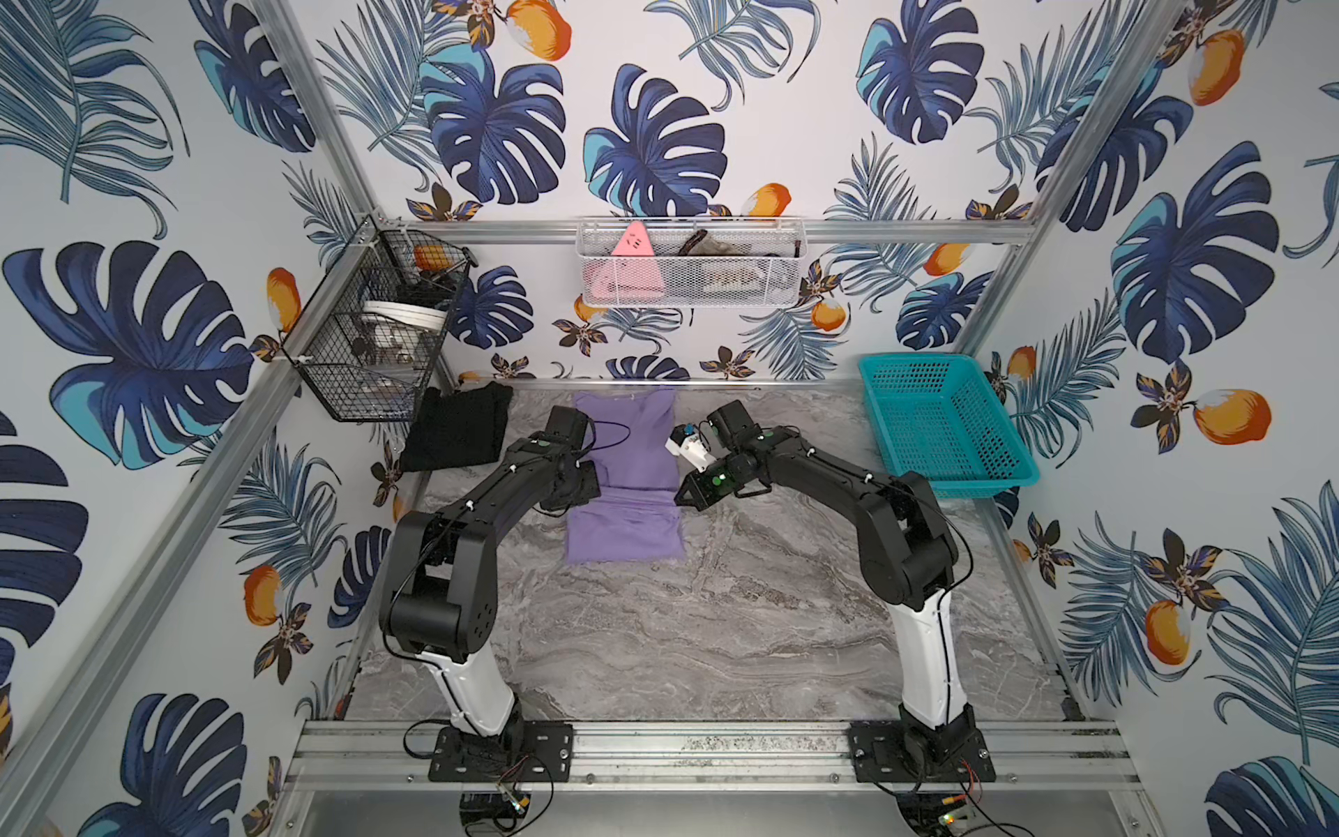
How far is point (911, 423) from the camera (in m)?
1.177
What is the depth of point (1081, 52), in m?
0.760
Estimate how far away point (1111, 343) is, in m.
0.800
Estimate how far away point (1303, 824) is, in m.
0.544
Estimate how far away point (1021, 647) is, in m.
0.864
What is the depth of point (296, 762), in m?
0.757
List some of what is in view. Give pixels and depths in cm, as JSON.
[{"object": "aluminium front rail", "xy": [329, 757], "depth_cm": 77.3}, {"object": "teal plastic basket", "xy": [942, 425], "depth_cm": 116.8}, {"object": "black wire basket", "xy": [367, 346], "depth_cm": 95.0}, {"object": "aluminium frame bar", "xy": [387, 231], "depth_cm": 93.1}, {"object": "white bowl in basket", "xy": [417, 320], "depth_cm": 81.3}, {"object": "folded black t-shirt", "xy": [462, 427], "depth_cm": 111.8}]
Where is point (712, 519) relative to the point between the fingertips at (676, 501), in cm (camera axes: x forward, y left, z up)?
5.5, -7.0, -4.0
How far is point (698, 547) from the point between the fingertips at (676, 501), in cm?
9.8
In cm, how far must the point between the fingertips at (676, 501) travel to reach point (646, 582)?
15.3
